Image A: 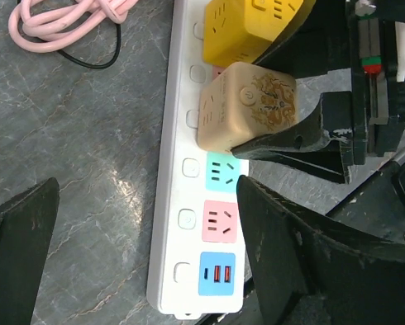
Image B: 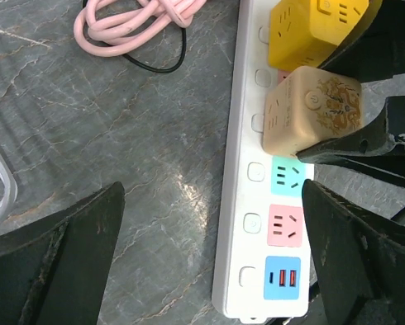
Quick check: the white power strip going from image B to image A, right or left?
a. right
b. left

b. left

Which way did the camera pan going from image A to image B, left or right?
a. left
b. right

a. left

